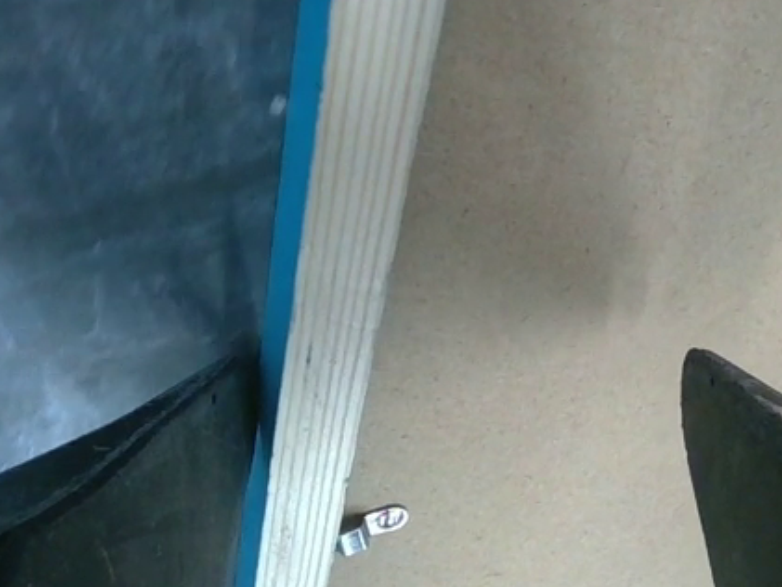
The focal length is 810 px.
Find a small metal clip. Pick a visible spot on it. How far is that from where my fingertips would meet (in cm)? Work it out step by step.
Where the fingertips would meet: pixel (466, 373), depth ≈ 14.9 cm
Small metal clip: pixel (374, 526), depth ≈ 18.5 cm
Forward = object depth - fingertip depth = 18.5 - 14.9 = 3.6 cm
Right of the fingertips ≈ -2.2 cm
Down from the fingertips ≈ 4.0 cm
Straight-line distance = sqrt(forward^2 + right^2 + down^2) = sqrt(3.6^2 + (-2.2)^2 + 4.0^2) = 5.8 cm
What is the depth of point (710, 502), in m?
0.128
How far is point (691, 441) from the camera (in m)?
0.140
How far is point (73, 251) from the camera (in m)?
0.127
